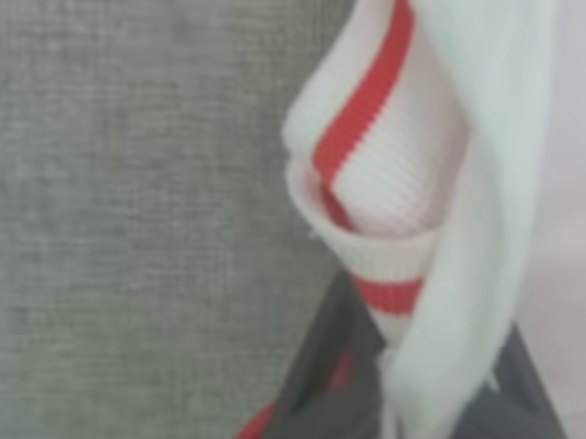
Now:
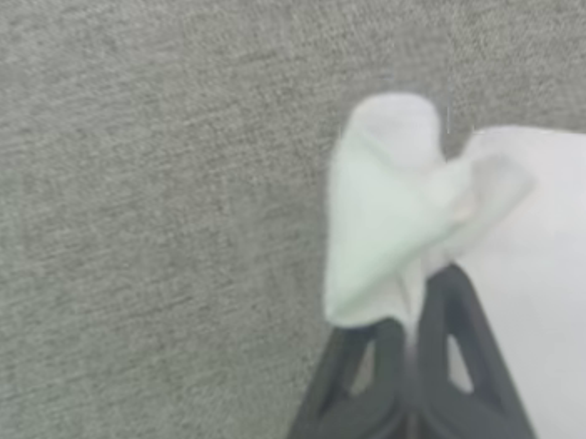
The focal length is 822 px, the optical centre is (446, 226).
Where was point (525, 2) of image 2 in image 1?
out of view
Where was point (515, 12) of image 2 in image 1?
out of view
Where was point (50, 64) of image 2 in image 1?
out of view
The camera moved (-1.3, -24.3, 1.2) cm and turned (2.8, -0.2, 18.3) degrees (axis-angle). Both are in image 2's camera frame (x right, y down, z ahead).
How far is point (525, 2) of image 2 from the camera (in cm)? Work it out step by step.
Same point in image 1: out of view, so can't triangulate
Depth: about 19.2 cm
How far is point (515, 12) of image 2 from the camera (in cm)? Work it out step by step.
Same point in image 1: out of view, so can't triangulate
Depth: about 19.1 cm
